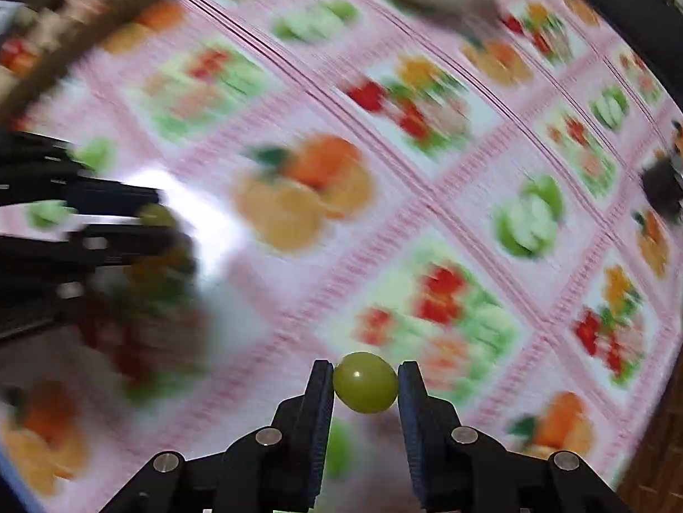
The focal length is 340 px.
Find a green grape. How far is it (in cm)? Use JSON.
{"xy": [364, 381], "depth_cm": 11.6}
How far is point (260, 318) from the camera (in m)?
0.193
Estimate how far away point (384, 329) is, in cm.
20.6
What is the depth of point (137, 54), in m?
0.208
